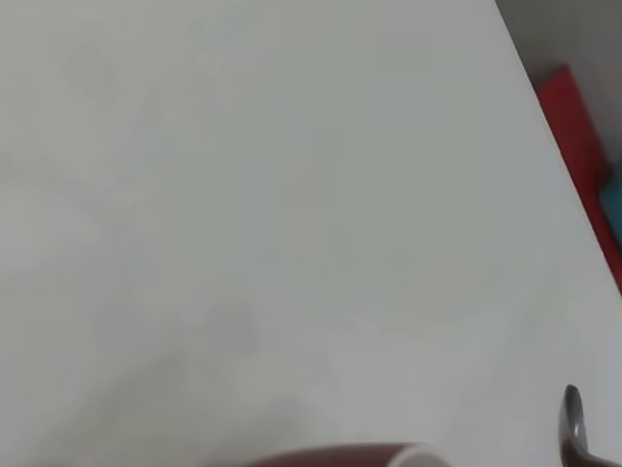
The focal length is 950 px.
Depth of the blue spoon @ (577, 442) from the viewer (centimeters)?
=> About 65.3 centimeters.
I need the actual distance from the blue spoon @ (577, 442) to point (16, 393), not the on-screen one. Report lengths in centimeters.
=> About 45.0 centimeters.
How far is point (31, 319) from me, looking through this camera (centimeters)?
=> About 32.5 centimeters.
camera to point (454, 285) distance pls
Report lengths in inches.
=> About 22.6 inches.
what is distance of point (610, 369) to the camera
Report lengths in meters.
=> About 0.746 meters.
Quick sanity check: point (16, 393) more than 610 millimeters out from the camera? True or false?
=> False.
